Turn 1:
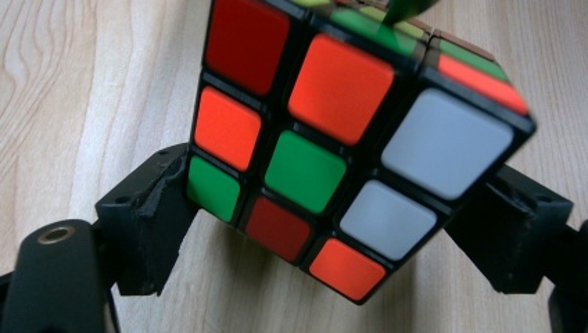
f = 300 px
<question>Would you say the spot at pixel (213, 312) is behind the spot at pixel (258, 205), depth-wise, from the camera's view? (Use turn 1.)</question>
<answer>Yes.</answer>
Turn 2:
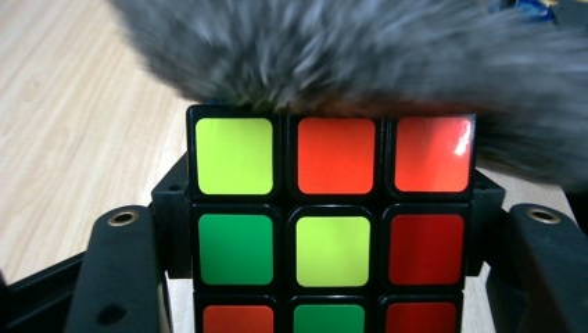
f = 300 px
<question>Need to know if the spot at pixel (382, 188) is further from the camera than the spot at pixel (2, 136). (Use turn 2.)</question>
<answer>No.</answer>
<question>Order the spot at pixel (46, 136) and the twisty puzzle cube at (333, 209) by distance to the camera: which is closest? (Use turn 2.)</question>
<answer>The twisty puzzle cube at (333, 209).</answer>
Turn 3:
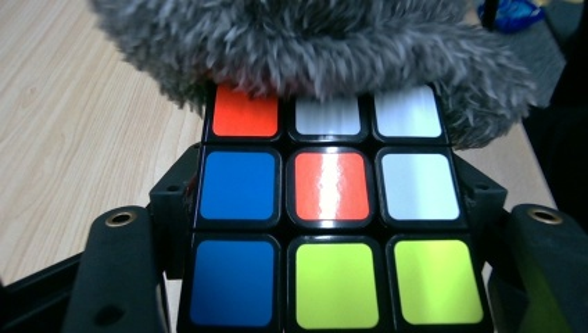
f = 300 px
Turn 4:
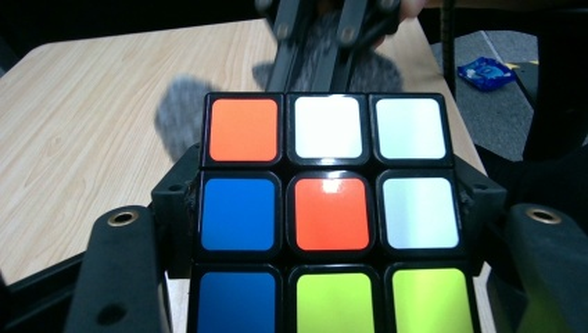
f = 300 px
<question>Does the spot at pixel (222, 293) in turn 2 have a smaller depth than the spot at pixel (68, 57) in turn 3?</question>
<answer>Yes.</answer>
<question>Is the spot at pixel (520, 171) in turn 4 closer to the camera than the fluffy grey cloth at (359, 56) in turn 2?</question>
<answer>No.</answer>
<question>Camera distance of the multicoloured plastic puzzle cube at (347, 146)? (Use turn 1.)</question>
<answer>5.4 centimeters.</answer>
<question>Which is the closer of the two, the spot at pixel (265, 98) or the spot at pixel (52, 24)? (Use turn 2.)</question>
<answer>The spot at pixel (265, 98).</answer>
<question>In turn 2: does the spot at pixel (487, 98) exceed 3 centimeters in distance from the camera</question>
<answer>Yes.</answer>
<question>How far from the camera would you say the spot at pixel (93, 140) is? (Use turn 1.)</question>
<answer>12.1 centimeters.</answer>
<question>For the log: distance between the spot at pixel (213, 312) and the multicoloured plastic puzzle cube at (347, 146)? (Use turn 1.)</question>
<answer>7.9 centimeters.</answer>
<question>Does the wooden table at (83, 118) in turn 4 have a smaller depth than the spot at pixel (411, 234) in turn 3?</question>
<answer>No.</answer>
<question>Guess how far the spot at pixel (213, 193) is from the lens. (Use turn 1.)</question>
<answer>7.4 centimeters.</answer>
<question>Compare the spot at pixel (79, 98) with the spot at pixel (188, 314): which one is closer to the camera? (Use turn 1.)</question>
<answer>The spot at pixel (188, 314).</answer>
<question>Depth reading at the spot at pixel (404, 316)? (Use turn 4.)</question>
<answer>6.6 centimeters.</answer>
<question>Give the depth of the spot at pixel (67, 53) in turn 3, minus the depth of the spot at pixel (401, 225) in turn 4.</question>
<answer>24.8 centimeters.</answer>
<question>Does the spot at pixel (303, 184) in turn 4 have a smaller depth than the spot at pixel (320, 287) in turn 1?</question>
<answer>Yes.</answer>
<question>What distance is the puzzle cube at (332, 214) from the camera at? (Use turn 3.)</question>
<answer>7.1 centimeters.</answer>
